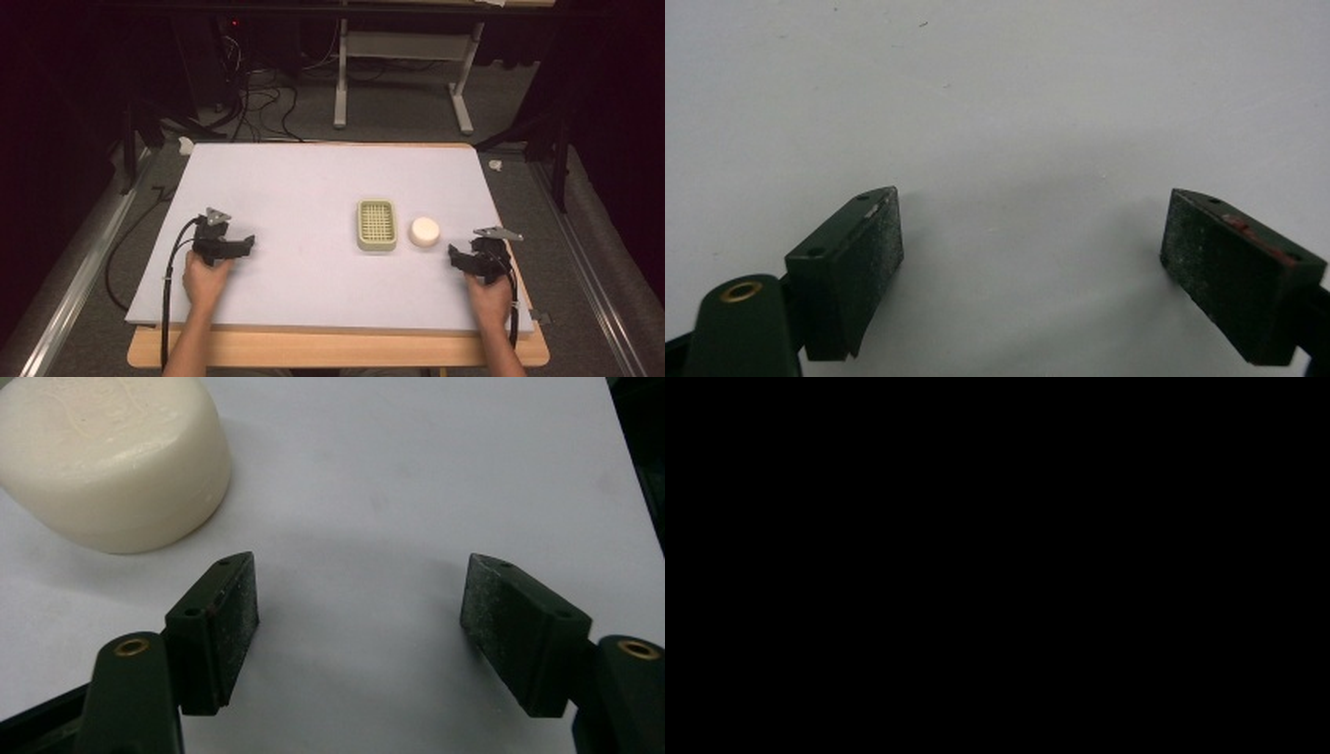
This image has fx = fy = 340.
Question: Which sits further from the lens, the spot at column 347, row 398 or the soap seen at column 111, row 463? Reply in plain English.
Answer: That's the spot at column 347, row 398.

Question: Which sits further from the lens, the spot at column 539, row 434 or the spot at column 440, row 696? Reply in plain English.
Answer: That's the spot at column 539, row 434.

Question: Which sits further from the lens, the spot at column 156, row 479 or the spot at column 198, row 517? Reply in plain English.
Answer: That's the spot at column 198, row 517.

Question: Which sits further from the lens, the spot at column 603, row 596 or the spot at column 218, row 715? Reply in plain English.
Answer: That's the spot at column 603, row 596.

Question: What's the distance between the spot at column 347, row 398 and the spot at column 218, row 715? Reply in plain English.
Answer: I get 14.2 cm.

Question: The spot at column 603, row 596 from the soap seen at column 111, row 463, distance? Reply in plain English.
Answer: Roughly 15.6 cm in a straight line.

